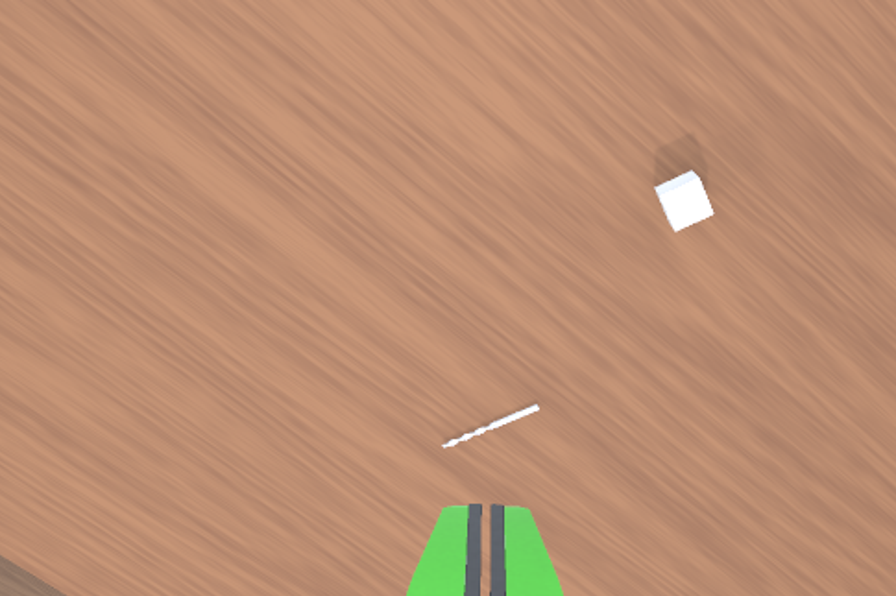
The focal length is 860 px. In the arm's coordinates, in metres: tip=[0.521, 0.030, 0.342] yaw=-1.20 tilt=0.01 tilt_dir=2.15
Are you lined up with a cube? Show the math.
Cube: at (684, 200)
Going straight down, the gripper lands at: (494, 115)
Error right in the image ≈ 0.086 m
Error up in the image ≈ -0.035 m
Image right, in the arm's axes = (cos(yaw), sin(yaw)) = (cos(-1.20), sin(-1.20)) = (0.362, -0.932)
Image up, in the arm's axes = (-sin(yaw), cos(yaw)) = (0.932, 0.362)
Move = error right * image right + error up * image up = 0.086 * (0.362, -0.932) + (-0.035) * (0.932, 0.362) = (-0.001, -0.093) m
New position = tip + move = (0.521, 0.030) + (-0.001, -0.093) = (0.520, -0.063) m
Distance to move = sqrt((-0.001)^2 + (-0.093)^2) = 0.093 m
Lined up (within 0.02 m)? 0.093 >= 0.02, so no
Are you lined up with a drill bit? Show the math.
Drill bit: at (494, 425)
Going straight down, the gripper lands at: (494, 115)
Error right in the image ≈ 0.002 m
Error up in the image ≈ -0.161 m
Image right, in the arm's axes = (cos(yaw), sin(yaw)) = (cos(-1.20), sin(-1.20)) = (0.362, -0.932)
Image up, in the arm's axes = (-sin(yaw), cos(yaw)) = (0.932, 0.362)
Move = error right * image right + error up * image up = 0.002 * (0.362, -0.932) + (-0.161) * (0.932, 0.362) = (-0.149, -0.060) m
New position = tip + move = (0.521, 0.030) + (-0.149, -0.060) = (0.372, -0.030) m
Distance to move = sqrt((-0.149)^2 + (-0.060)^2) = 0.161 m
Lined up (within 0.02 m)? 0.161 >= 0.02, so no
